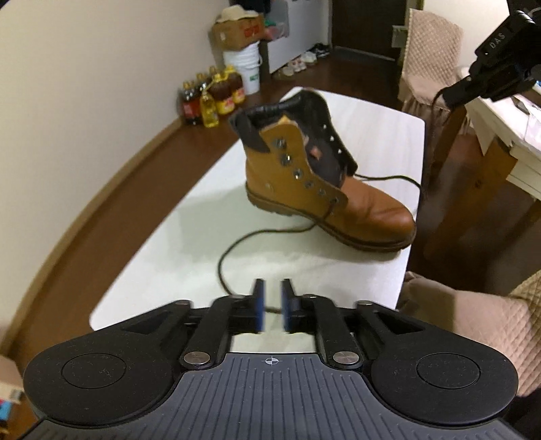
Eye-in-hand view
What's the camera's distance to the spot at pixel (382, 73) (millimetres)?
2340 mm.
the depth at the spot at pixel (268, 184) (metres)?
Maybe 0.338 m.
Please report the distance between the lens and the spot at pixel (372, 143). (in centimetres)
Estimated at 53.8 cm.
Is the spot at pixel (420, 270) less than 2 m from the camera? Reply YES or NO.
YES.
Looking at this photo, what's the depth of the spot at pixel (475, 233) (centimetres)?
Roughly 108.6 cm.
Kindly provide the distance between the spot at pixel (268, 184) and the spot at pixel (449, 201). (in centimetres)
Somewhere around 138.9 cm.
